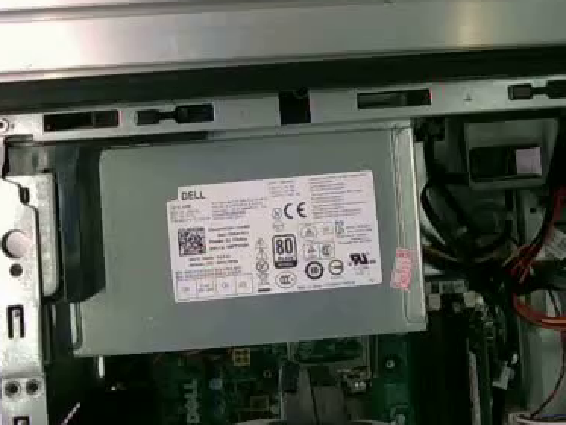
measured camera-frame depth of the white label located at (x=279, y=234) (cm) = 22.3
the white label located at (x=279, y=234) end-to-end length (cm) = 7.7
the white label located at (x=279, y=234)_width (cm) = 4.2
